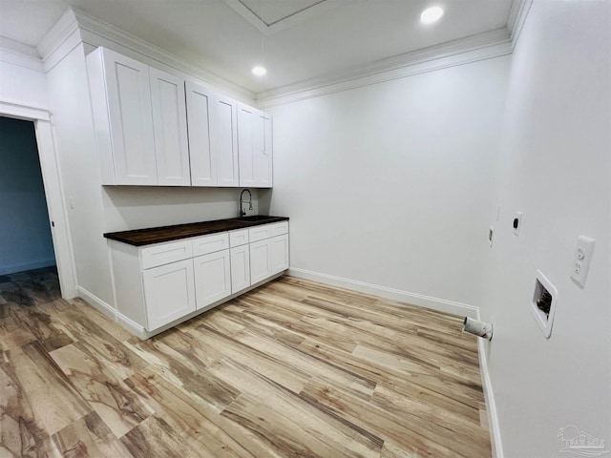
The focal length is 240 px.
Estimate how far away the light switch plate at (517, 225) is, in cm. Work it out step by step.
Edges: (518, 212), (514, 234)
Real size ≈ 12.5 cm
Size in the image = √((518 - 514)² + (234 - 212)²) = 22 px
Depth = focal length × real size / size in the image = 240 × 12.5 / 22 = 136.4 cm
